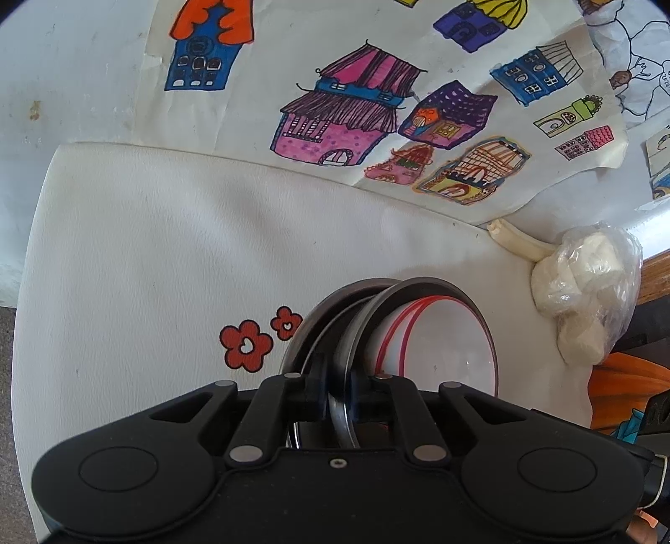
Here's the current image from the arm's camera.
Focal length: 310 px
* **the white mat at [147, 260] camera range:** 16.0 cm
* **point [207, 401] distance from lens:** 8.5 cm
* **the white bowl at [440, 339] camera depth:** 16.0 cm
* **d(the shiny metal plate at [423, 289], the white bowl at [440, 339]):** 2.8 cm
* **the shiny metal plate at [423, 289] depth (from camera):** 16.4 cm
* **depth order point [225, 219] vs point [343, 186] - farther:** point [343, 186]
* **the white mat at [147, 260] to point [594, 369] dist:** 95.9 cm
